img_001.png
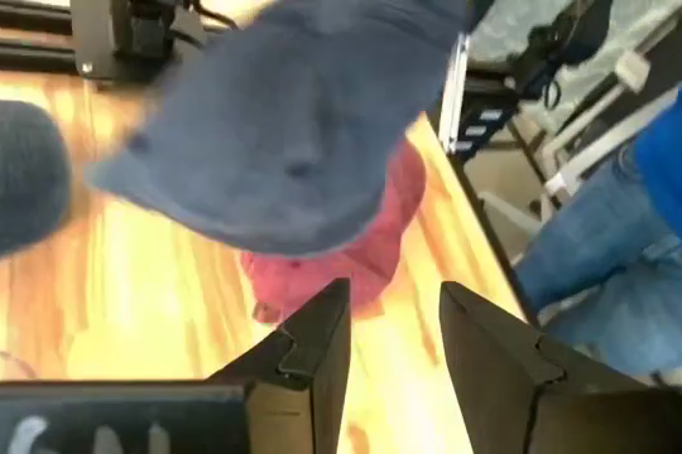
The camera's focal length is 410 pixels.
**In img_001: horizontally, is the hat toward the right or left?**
Left

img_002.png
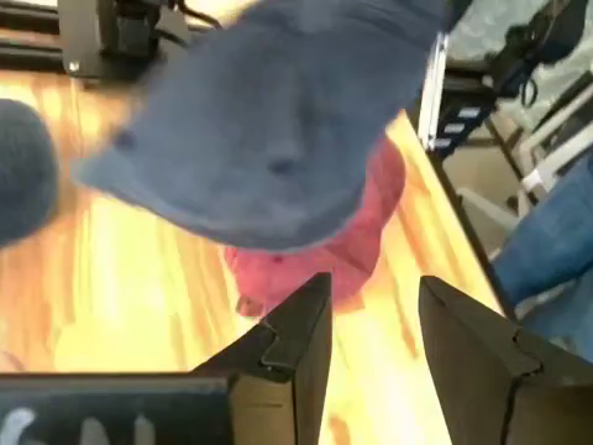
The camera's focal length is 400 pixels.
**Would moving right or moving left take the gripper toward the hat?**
Left

